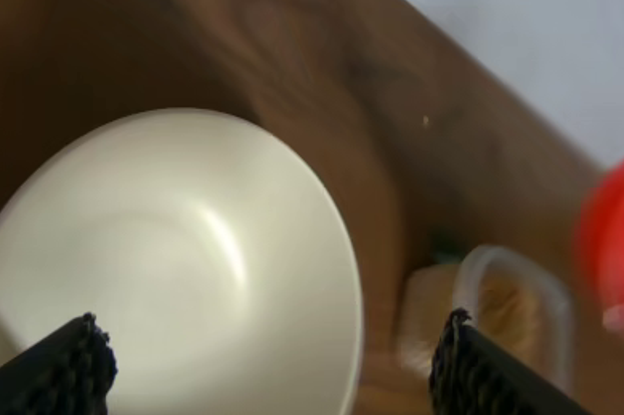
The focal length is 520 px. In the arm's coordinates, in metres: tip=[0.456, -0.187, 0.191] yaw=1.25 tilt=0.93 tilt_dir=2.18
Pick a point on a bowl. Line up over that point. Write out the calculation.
Bowl: pixel (170, 231)
Spot straight below the gripper: (35, 319)
Error right in the picture ≈ 0.056 m
Error up in the picture ≈ 0.041 m
Picture right, in the arm's axes = (cos(yaw), sin(yaw)) = (cos(1.25), sin(1.25)) = (0.315, 0.949)
Picture up, in the arm's axes = (-sin(yaw), cos(yaw)) = (-0.949, 0.315)
Move = error right · picture right + error up · picture up = 0.056 · (0.315, 0.949) + 0.041 · (-0.949, 0.315) = (-0.021, 0.066) m
New position = tip + move = (0.456, -0.187) + (-0.021, 0.066) = (0.435, -0.121) m
Length of the move = √((-0.021)² + 0.066²) = 0.069 m
Lined up to begin with (within 0.02 m)? 0.069 ≥ 0.02, so no
